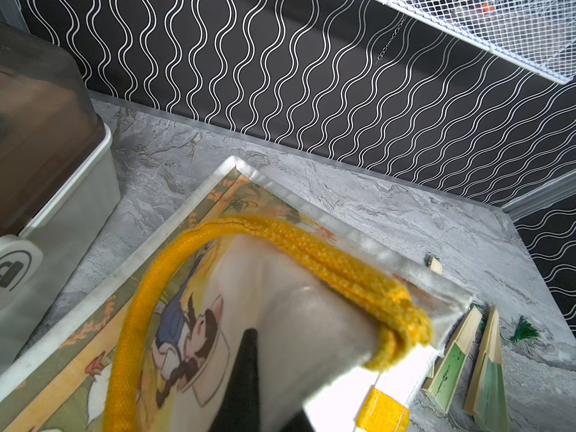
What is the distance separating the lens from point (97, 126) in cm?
23.6

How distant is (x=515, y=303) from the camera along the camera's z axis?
0.57 m

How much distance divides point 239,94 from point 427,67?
0.34 meters

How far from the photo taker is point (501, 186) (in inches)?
27.66

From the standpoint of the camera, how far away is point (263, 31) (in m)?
0.38

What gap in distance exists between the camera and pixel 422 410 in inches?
15.31

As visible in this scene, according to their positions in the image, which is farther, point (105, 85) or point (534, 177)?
point (534, 177)

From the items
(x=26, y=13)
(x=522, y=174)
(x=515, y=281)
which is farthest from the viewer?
(x=522, y=174)

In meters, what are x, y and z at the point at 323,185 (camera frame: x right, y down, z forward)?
(0.073, -0.063, 0.529)

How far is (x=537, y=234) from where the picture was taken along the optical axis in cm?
72.5

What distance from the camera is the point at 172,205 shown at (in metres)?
0.38

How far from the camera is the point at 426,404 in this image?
1.299 ft

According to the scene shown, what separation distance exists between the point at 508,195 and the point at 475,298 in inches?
14.47

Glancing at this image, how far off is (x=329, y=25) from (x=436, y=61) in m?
0.20

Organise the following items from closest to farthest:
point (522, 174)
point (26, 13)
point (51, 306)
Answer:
1. point (51, 306)
2. point (26, 13)
3. point (522, 174)

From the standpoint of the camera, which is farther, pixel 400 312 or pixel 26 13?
pixel 26 13

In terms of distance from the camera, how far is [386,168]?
2.085 feet

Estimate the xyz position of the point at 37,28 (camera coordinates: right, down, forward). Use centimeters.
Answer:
(-41.6, -29.1, 34.9)

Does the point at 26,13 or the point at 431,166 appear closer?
the point at 26,13

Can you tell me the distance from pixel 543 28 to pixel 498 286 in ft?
1.58

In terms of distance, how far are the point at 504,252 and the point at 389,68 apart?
51.4 centimetres

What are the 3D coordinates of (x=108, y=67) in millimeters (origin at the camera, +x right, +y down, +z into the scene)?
(-331, -256, 407)

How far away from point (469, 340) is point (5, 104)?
2.212 ft
